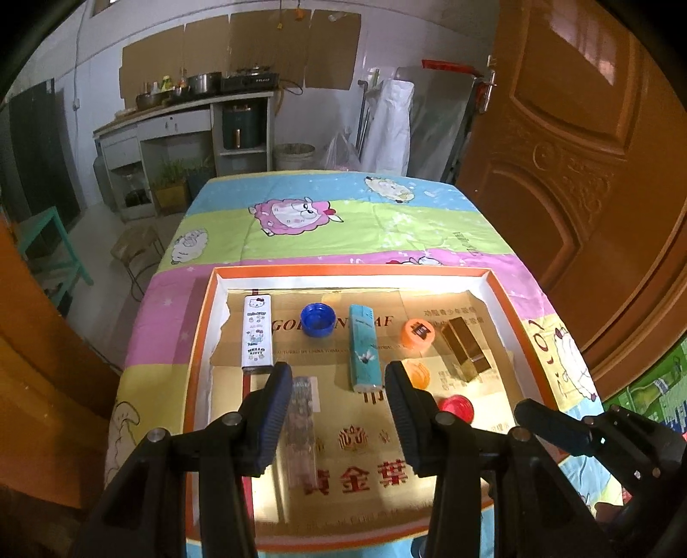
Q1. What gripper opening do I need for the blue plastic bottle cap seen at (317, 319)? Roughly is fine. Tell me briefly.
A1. Looks like 32 mm.

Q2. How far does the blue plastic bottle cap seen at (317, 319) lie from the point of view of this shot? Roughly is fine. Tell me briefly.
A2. 234 mm from the camera.

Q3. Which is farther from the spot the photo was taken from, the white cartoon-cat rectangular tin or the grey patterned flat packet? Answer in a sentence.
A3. The white cartoon-cat rectangular tin is the more distant one.

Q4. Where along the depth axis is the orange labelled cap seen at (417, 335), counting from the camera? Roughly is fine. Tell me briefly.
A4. 223 mm from the camera.

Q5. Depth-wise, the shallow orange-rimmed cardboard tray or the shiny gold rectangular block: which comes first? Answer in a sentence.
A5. That's the shiny gold rectangular block.

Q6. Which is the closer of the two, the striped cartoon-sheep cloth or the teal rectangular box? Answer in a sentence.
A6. That would be the teal rectangular box.

